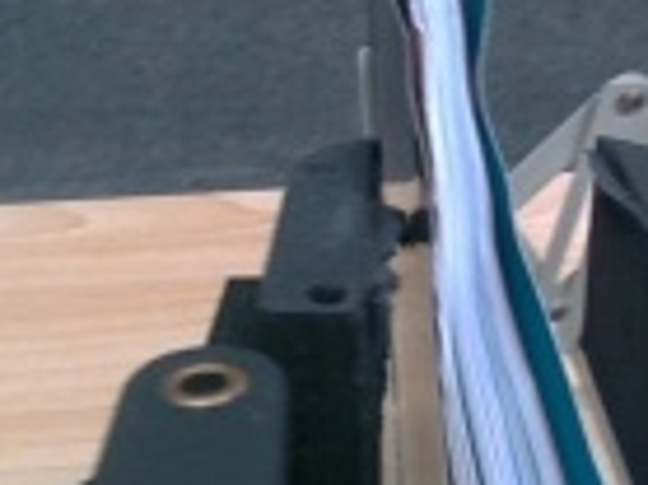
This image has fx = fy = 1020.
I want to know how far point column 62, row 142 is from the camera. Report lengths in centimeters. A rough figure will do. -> ~136 centimeters
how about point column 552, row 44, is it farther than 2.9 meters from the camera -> no
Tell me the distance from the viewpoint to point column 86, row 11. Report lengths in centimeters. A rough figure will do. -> ~154 centimeters
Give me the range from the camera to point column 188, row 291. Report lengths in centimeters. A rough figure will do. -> ~42 centimeters
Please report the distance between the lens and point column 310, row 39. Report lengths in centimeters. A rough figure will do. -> ~153 centimeters
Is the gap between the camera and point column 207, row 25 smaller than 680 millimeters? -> no
